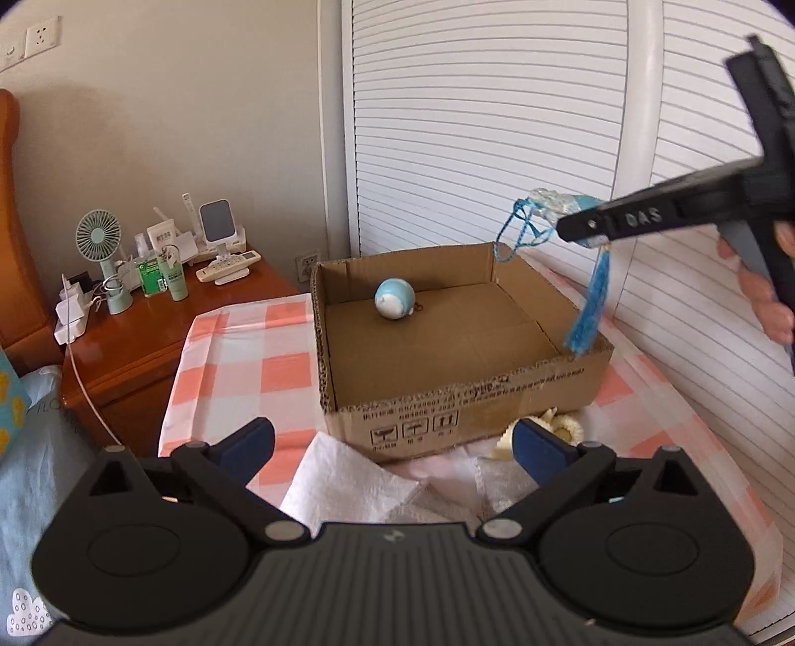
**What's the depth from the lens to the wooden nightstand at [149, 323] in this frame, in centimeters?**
56.0 cm

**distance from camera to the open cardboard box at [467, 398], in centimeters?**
26.6 cm

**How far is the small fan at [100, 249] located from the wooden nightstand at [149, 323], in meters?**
0.193 m

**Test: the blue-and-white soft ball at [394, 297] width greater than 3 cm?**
yes

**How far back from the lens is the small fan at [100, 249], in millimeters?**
531 mm

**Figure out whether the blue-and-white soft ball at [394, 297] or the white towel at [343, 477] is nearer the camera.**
the white towel

